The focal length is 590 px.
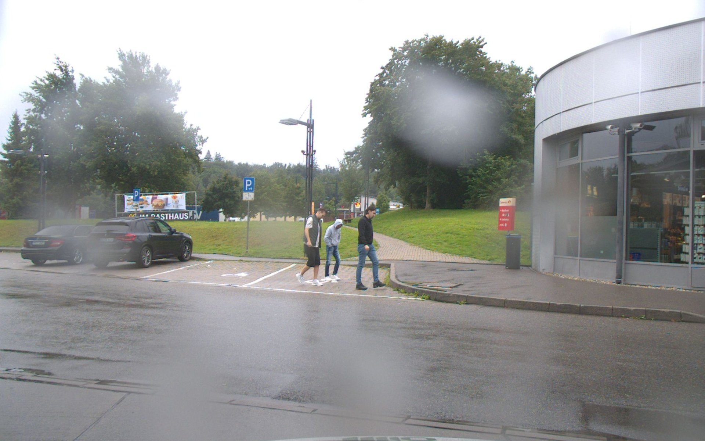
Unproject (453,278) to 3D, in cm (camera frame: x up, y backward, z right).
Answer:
(-141, -1425, 230)

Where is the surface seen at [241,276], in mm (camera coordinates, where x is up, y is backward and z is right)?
(-1614, -16779, -3303)

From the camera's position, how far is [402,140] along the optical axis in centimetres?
4514

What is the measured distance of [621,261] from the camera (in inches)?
546

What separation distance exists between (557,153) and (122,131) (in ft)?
146

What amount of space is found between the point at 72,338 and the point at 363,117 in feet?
130

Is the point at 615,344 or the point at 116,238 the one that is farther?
the point at 116,238

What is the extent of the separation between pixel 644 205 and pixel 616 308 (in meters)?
10.1

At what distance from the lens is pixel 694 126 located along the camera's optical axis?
1277cm

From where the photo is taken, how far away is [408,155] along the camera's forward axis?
50.7 m

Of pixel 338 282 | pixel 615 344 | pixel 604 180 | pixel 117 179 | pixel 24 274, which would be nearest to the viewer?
pixel 615 344

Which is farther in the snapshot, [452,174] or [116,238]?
[452,174]

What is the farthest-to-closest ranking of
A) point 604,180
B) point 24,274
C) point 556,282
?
point 604,180 → point 24,274 → point 556,282

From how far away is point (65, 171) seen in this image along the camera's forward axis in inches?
2050

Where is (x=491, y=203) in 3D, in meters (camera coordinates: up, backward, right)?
(0.92, -41.32, 9.30)

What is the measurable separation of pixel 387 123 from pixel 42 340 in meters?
37.0

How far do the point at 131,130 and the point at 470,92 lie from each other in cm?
2962

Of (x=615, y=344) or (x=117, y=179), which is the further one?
(x=117, y=179)

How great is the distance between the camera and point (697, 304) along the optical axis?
33.8 ft

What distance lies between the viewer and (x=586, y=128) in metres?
15.2

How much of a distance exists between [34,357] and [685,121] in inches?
540

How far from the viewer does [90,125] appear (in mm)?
52546

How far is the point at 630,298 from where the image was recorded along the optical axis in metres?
10.5
